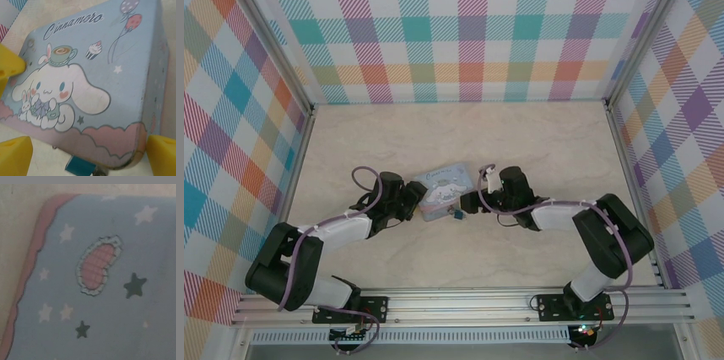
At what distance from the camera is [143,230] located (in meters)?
0.084

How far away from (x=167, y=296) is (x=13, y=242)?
6.4 cm

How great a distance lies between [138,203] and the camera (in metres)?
0.090

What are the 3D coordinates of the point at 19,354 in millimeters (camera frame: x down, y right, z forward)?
(26, -21, 106)

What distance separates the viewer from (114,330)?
0.265 ft

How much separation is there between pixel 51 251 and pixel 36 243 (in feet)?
0.041

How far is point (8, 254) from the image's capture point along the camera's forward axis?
11.8 cm

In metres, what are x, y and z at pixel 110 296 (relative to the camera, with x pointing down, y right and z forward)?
(0.006, 0.006, 0.085)

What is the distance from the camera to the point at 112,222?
93 mm

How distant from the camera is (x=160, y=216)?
82 mm

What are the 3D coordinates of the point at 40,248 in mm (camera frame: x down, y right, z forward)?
(-8, -16, 116)

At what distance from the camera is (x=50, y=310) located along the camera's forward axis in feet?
0.329

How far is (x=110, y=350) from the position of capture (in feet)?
0.262

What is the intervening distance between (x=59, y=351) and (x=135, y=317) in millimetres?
26

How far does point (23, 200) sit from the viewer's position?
119 mm

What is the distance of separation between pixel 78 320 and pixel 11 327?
0.036 meters

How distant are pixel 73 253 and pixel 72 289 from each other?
1.1 centimetres

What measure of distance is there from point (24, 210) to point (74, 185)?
0.077 ft
